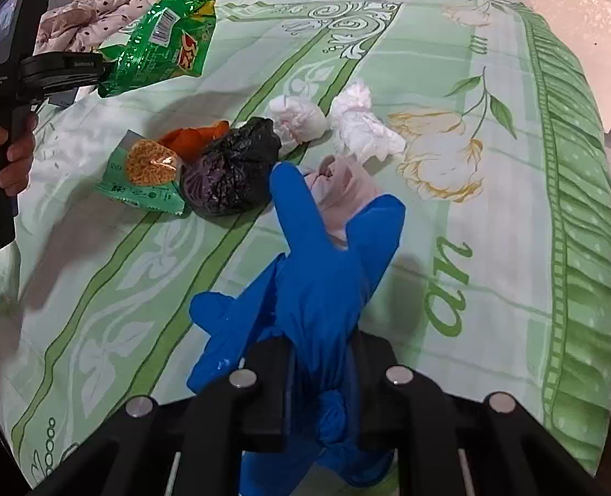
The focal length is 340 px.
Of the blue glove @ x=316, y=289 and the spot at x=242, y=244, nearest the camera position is the blue glove @ x=316, y=289.
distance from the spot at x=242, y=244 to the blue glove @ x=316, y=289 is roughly 12.8 cm
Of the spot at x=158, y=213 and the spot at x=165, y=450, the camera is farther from the spot at x=158, y=213.
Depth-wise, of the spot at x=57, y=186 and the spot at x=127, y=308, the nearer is the spot at x=127, y=308.
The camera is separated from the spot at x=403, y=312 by 17.7 cm.
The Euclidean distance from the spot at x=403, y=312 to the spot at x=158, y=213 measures 20.5 cm.
